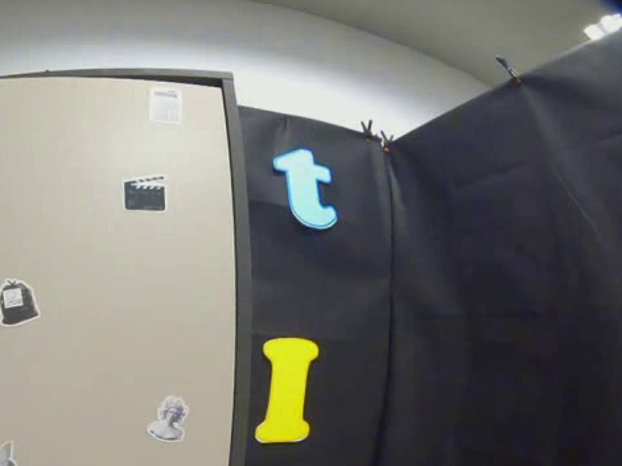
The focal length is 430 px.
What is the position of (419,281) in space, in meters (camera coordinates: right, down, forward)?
(0.304, 0.131, 1.147)

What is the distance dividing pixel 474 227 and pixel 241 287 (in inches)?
31.03

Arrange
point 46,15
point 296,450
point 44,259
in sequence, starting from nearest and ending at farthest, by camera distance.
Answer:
point 44,259 < point 296,450 < point 46,15

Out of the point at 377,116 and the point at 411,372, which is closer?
the point at 411,372

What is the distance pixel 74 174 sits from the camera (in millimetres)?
364

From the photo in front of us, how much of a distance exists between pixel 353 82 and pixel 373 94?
0.086m

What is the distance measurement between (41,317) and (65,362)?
0.052 meters

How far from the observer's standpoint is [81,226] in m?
0.352

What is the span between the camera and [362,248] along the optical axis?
120.4 centimetres

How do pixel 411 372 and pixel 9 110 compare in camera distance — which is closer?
pixel 9 110

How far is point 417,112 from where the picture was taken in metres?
1.677

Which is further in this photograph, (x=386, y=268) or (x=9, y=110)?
(x=386, y=268)

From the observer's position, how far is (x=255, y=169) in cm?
113.0

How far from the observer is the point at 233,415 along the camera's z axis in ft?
1.224

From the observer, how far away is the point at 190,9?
143.1cm

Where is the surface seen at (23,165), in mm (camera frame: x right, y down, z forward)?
(-268, -89, 344)

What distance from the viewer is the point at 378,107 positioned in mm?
1540

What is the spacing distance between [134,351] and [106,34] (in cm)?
132.6

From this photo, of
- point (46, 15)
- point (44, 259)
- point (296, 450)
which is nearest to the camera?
point (44, 259)

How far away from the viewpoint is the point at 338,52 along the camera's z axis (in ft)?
5.400

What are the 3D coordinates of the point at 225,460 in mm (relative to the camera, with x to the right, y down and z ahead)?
(-68, 250, 358)

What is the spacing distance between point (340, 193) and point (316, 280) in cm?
30.1

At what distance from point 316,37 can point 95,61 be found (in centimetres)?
91.0
